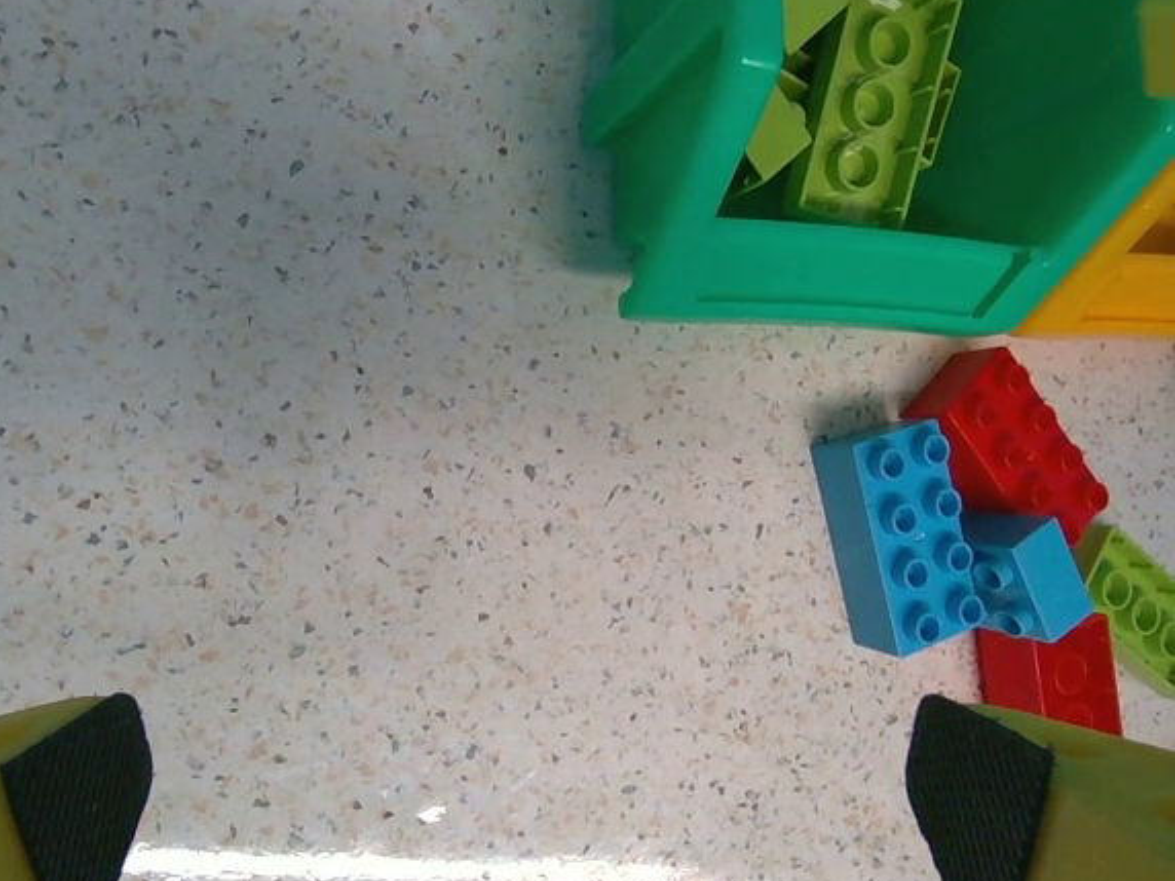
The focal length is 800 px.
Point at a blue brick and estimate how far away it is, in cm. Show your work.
Position in the image: (902, 553)
Edge pixels: (875, 429), (924, 647)
Apparent size = √((924 − 875)² + (647 − 429)²) = 223 px
Physical size ≈ 6.3 cm
Depth = focal length × physical size ÷ apparent size = 800 × 6.3 ÷ 223 = 22.6 cm
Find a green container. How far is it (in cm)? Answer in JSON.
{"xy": [1054, 136], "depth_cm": 20.2}
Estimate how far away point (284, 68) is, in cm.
19.6
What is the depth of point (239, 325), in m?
0.19
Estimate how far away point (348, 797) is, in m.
0.20
